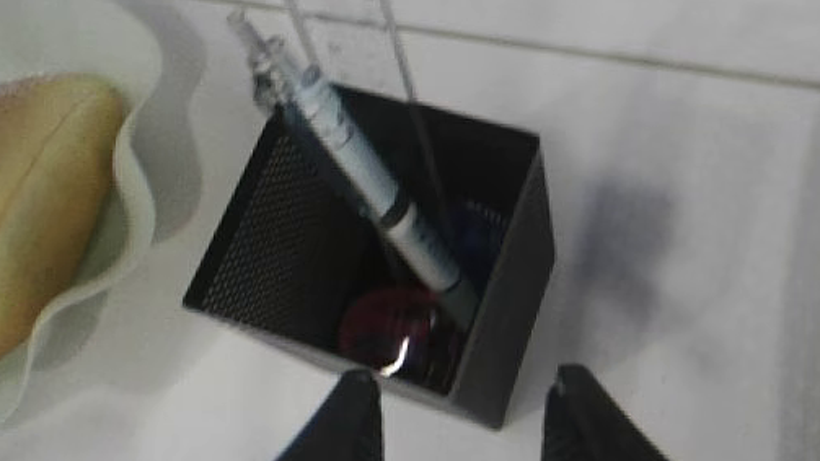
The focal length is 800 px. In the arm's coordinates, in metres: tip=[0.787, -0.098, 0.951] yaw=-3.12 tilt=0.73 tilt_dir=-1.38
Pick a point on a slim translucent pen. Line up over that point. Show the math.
Slim translucent pen: at (356, 163)
Spot straight below the gripper: (517, 430)
Gap right in the picture ≈ -0.036 m
Gap up in the picture ≈ 0.065 m
Picture right, in the arm's axes = (cos(yaw), sin(yaw)) = (cos(-3.12), sin(-3.12)) = (-1.000, -0.022)
Picture up, in the arm's axes = (-sin(yaw), cos(yaw)) = (0.022, -1.000)
Move = gap right · picture right + gap up · picture up = -0.036 · (-1.000, -0.022) + 0.065 · (0.022, -1.000) = (0.037, -0.064) m
New position = tip + move = (0.787, -0.098) + (0.037, -0.064) = (0.824, -0.162) m
Length of the move = √(0.037² + (-0.064)²) = 0.074 m
Lined up before the move (within 0.02 m)? 0.074 ≥ 0.02, so no
